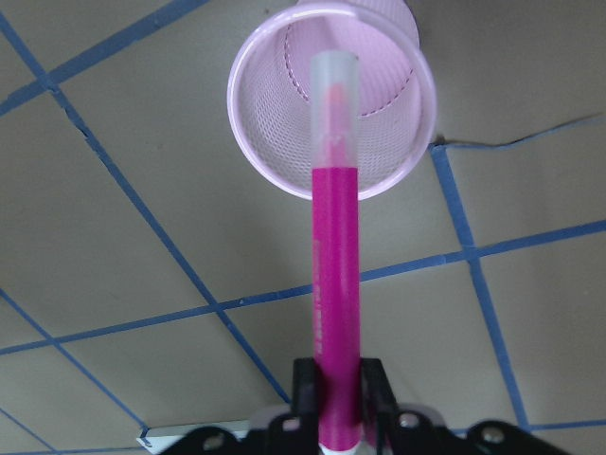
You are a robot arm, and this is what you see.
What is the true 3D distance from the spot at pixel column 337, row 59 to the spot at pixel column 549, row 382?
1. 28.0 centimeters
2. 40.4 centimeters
2
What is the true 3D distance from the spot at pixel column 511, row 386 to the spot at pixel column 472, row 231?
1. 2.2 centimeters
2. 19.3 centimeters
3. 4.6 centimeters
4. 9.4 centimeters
2
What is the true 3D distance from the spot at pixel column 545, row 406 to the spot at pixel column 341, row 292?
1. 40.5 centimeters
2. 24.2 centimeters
1
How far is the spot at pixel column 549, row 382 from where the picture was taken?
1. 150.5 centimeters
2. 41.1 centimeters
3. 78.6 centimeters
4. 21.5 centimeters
2
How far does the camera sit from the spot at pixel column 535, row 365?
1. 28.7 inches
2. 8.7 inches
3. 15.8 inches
3
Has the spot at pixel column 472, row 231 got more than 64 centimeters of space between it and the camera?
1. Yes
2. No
2
